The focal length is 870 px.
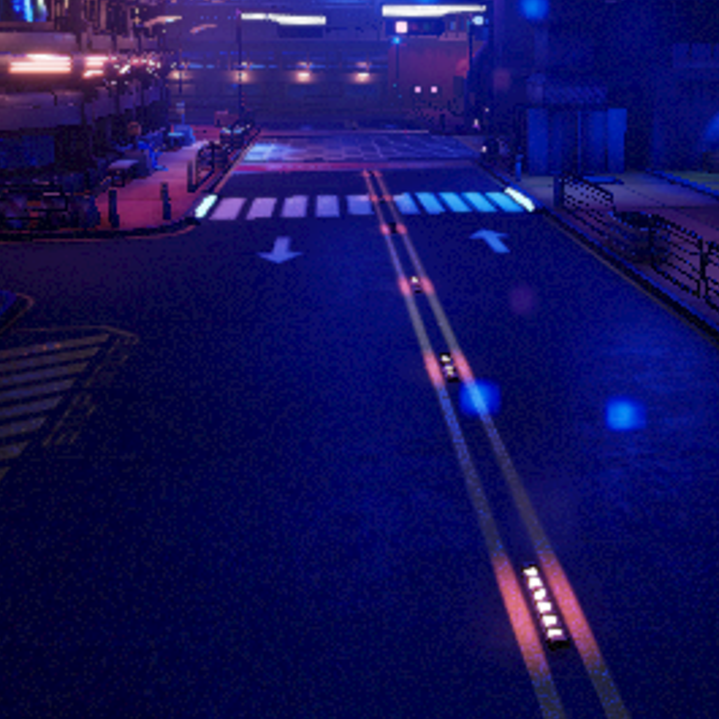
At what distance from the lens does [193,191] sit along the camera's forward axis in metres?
30.9

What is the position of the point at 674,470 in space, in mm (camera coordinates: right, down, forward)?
(3907, 1330, 10717)

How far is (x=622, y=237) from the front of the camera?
2001 centimetres

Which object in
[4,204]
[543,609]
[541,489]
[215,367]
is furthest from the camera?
[4,204]

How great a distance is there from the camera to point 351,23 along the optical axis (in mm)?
74875

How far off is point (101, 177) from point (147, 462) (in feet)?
80.4

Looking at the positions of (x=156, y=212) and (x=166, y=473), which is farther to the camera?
(x=156, y=212)

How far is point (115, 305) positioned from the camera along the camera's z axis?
18633 mm

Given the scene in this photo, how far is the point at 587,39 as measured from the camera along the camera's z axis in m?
32.4

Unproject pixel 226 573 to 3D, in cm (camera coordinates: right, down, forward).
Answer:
(-119, 196, 949)

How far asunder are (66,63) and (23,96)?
5.47 feet

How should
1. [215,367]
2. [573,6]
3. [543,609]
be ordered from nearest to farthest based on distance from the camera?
[543,609] → [215,367] → [573,6]

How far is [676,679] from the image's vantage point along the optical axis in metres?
7.50

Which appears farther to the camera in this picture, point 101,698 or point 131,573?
point 131,573

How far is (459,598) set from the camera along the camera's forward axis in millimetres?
8776

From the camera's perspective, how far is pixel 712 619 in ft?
26.7

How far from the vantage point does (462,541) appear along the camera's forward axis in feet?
31.7

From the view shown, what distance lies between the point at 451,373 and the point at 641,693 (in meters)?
7.12

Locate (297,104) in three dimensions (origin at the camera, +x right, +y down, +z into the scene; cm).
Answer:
(-499, -2097, 6995)

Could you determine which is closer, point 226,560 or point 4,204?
point 226,560

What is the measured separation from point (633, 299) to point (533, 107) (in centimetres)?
1900

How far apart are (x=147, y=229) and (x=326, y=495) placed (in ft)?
53.0

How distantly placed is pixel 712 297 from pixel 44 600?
12872 millimetres
